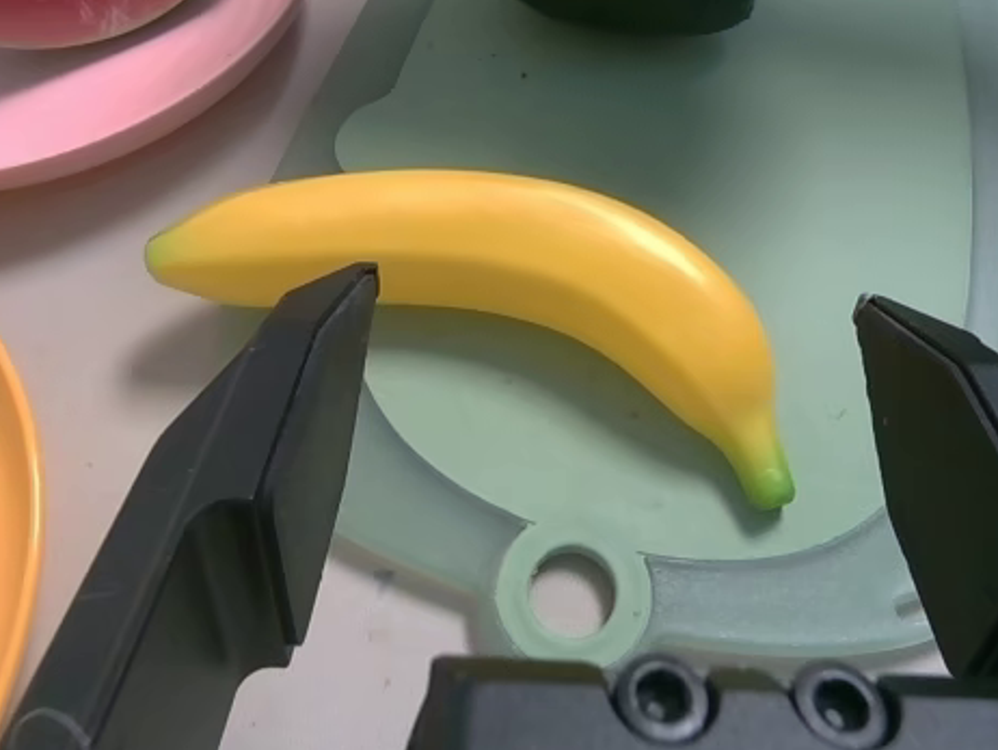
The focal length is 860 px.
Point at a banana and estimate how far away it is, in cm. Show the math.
Location: (558, 256)
Endpoints: (251, 190), (775, 387)
Span in pixels = sqrt((775 - 251)^2 + (387 - 190)^2) = 560 px
True span: about 13.1 cm
Depth = focal length * true span / span in pixels = 860 * 13.1 / 560 = 20.1 cm
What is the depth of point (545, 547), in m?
0.188
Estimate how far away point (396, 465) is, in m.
0.201
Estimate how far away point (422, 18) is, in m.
0.290
